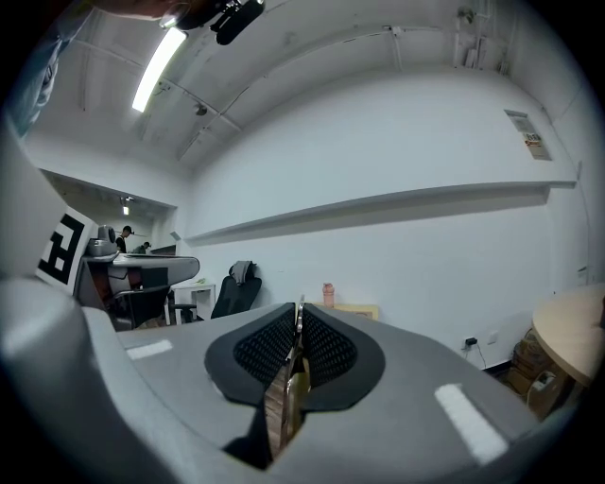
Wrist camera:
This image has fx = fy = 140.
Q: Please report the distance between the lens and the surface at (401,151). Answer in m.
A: around 0.8m
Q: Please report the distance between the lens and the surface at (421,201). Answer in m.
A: around 0.9m
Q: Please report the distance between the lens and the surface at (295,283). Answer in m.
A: around 1.3m
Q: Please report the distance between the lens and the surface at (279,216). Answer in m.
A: around 1.3m
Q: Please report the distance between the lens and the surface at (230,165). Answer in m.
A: around 1.8m
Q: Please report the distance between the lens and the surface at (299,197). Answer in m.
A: around 1.2m
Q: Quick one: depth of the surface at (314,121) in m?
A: around 1.2m
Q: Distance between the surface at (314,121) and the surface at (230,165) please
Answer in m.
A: around 1.3m
